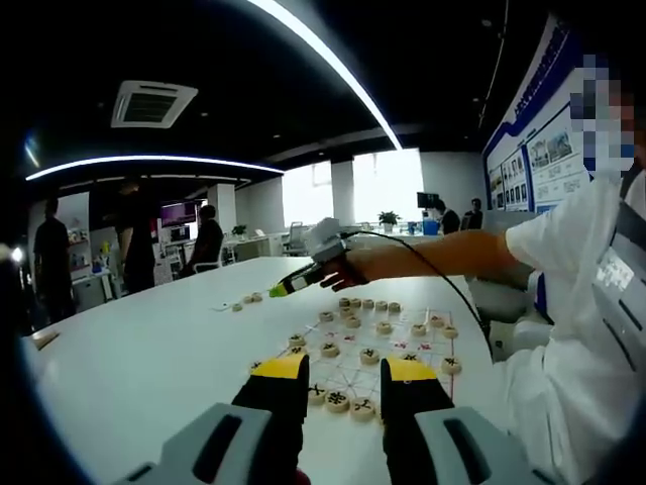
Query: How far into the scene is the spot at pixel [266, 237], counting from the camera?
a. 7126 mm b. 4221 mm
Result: b.
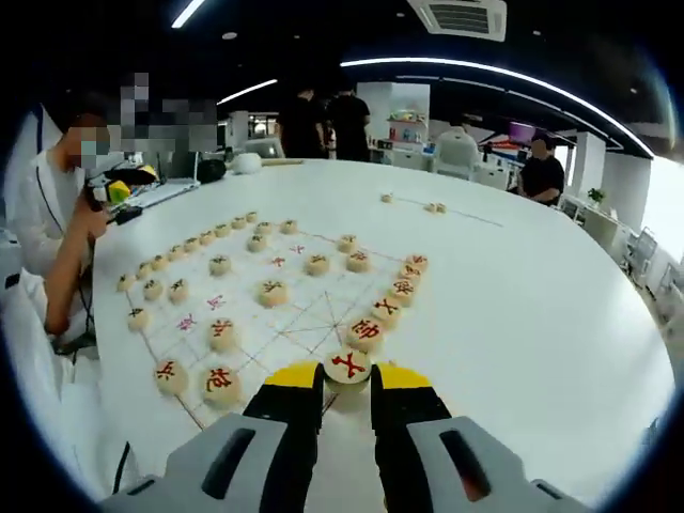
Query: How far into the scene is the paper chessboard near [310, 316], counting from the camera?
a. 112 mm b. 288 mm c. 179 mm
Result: c.
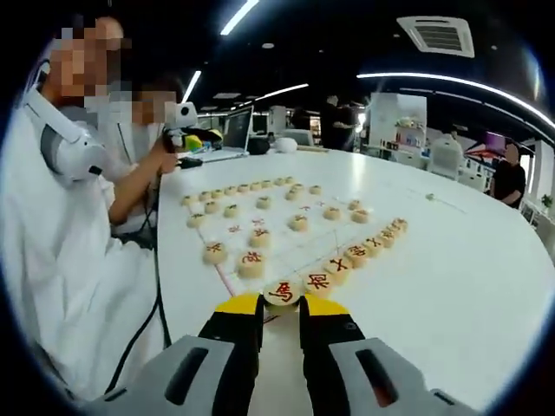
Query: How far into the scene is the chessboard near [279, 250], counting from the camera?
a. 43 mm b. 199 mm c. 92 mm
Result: b.
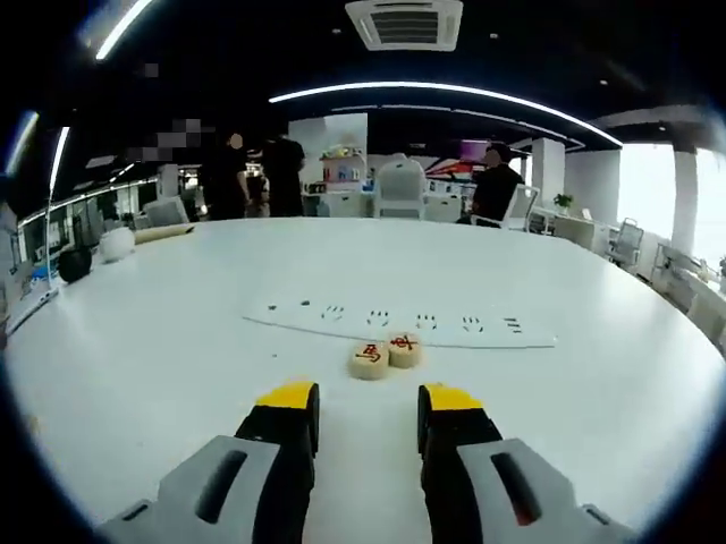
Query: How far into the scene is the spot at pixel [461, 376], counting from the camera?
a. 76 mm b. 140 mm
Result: b.
